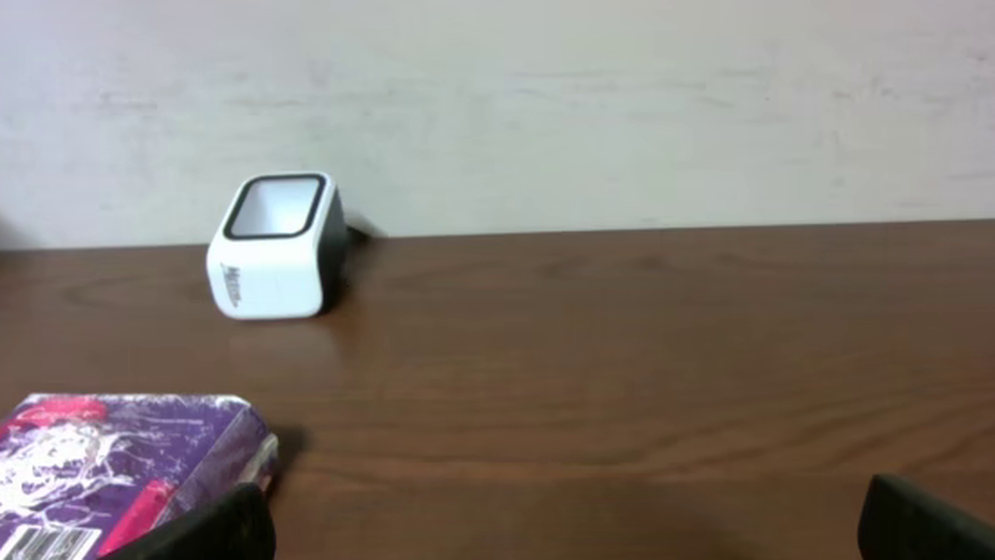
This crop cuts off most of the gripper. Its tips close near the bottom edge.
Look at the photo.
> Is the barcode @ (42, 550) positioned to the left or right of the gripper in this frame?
left
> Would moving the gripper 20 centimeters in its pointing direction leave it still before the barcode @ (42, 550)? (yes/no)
No.
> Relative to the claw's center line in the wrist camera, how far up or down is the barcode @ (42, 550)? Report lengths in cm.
10.1 down
